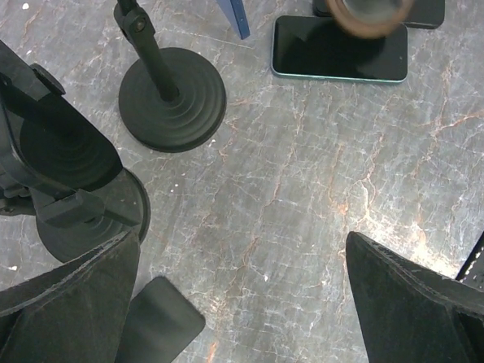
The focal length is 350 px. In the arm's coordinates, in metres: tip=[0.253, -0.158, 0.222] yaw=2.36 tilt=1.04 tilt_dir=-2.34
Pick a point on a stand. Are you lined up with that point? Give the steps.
Stand: pixel (172, 98)
Going straight down, the gripper lands at: (249, 246)
Offset right in the image: about -0.077 m
Offset up in the image: about 0.148 m
Image right, in the arm's axes = (cos(yaw), sin(yaw)) = (cos(2.36), sin(2.36)) = (-0.710, 0.704)
Image up, in the arm's axes = (-sin(yaw), cos(yaw)) = (-0.704, -0.710)
Move = offset right * image right + offset up * image up = -0.077 * (-0.710, 0.704) + 0.148 * (-0.704, -0.710) = (-0.050, -0.159) m
New position = tip + move = (0.253, -0.158) + (-0.050, -0.159) = (0.203, -0.317) m
Distance to move = sqrt((-0.050)^2 + (-0.159)^2) = 0.167 m
Lined up (within 0.02 m)? 0.167 >= 0.02, so no
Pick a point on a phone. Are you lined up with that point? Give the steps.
Phone: pixel (315, 52)
Going straight down, the gripper lands at: (249, 246)
Offset right in the image: about 0.072 m
Offset up in the image: about 0.207 m
Image right, in the arm's axes = (cos(yaw), sin(yaw)) = (cos(2.36), sin(2.36)) = (-0.710, 0.704)
Image up, in the arm's axes = (-sin(yaw), cos(yaw)) = (-0.704, -0.710)
Move = offset right * image right + offset up * image up = 0.072 * (-0.710, 0.704) + 0.207 * (-0.704, -0.710) = (-0.197, -0.096) m
New position = tip + move = (0.253, -0.158) + (-0.197, -0.096) = (0.056, -0.254) m
Distance to move = sqrt((-0.197)^2 + (-0.096)^2) = 0.219 m
Lined up (within 0.02 m)? 0.219 >= 0.02, so no
